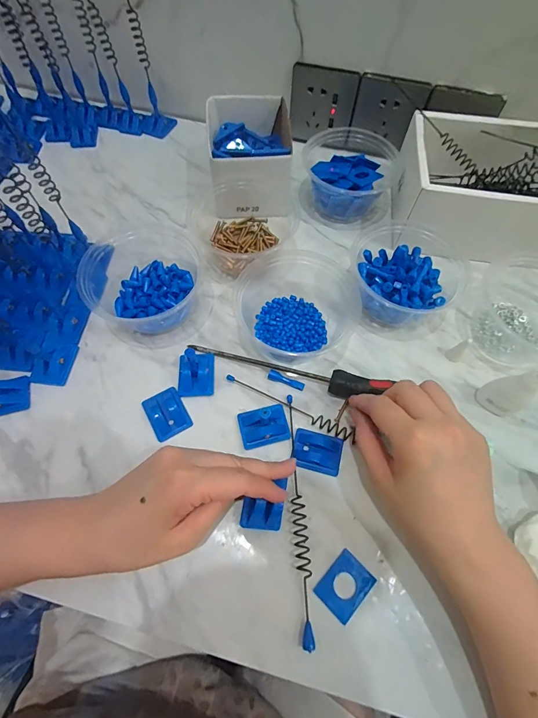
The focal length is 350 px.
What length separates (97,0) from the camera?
384 mm

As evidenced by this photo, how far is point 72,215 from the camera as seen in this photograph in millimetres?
435

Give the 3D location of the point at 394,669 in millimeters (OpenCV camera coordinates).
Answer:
(91, 225, 250)

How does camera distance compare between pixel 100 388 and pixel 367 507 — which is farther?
pixel 100 388

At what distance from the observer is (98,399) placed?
328 mm

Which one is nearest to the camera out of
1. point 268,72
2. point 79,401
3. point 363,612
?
point 363,612

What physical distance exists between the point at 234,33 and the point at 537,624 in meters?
0.617

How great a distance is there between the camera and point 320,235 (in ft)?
1.408

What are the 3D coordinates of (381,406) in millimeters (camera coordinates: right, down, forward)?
(86, 36, 265)

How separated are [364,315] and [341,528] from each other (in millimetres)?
214

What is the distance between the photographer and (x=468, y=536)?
0.728 ft

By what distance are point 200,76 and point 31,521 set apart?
1.723 ft

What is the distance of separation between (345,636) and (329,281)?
0.328 metres

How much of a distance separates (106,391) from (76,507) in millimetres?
113

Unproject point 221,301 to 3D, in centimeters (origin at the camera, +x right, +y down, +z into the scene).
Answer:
(-5.3, -6.4, 38.7)

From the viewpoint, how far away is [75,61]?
0.454 metres

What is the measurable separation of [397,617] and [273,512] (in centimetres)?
12.1

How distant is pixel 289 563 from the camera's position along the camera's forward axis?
0.278 meters

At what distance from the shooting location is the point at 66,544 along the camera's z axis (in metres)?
0.236

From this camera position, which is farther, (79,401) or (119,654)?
(119,654)

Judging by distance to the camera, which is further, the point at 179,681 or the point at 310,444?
the point at 179,681

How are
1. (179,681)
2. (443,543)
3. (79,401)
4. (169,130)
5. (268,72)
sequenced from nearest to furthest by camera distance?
(443,543) → (79,401) → (179,681) → (268,72) → (169,130)

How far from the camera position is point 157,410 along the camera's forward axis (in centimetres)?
32.3
